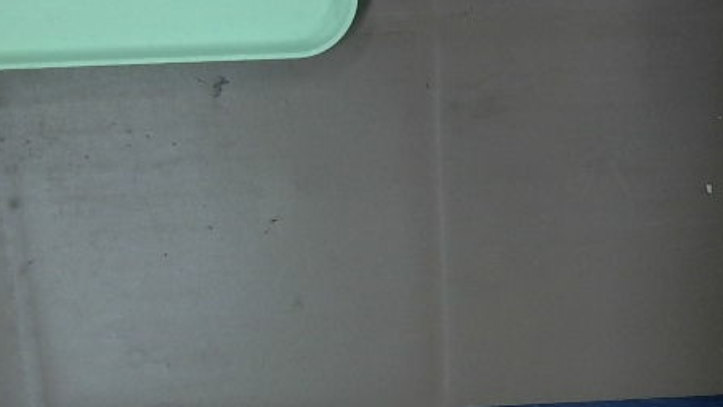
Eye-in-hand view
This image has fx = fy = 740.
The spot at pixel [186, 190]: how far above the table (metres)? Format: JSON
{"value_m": 0.000}
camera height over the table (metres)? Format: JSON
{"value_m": 0.420}
